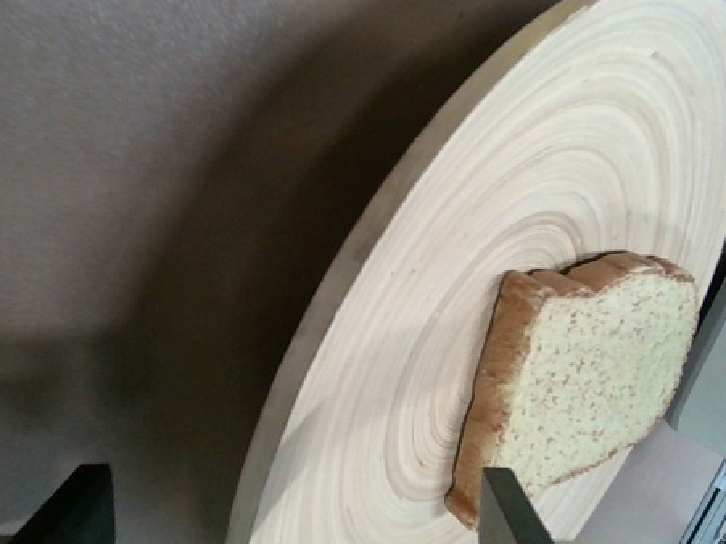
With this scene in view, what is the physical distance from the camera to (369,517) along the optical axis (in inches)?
8.67

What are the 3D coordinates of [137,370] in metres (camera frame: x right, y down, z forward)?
(-0.055, 0.024, 0.149)

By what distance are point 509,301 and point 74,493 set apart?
6.03 inches

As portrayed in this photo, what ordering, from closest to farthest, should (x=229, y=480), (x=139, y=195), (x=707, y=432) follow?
(x=139, y=195) < (x=229, y=480) < (x=707, y=432)

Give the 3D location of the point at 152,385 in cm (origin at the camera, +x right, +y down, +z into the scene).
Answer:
(-5.3, 2.8, 15.4)

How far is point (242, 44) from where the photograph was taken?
136mm

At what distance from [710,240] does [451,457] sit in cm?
19.5

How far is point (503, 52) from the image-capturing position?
0.149 meters

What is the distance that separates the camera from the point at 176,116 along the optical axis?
5.19 inches

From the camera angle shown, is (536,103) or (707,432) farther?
(707,432)

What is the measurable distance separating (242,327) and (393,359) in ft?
0.155

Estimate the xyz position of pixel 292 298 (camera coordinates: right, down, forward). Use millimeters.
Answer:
(-20, 8, 177)

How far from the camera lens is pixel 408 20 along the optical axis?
0.550ft

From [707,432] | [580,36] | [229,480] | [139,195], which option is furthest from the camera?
[707,432]

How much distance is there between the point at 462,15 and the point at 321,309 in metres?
0.102

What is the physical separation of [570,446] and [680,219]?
0.397 feet

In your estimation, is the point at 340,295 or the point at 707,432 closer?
the point at 340,295

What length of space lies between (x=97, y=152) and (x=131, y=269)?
2.8cm

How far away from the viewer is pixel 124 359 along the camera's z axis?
5.72 inches

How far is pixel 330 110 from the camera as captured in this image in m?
0.160

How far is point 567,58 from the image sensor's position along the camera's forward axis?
6.62 inches

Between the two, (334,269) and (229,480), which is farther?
(229,480)

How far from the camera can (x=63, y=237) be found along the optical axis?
12.4 cm
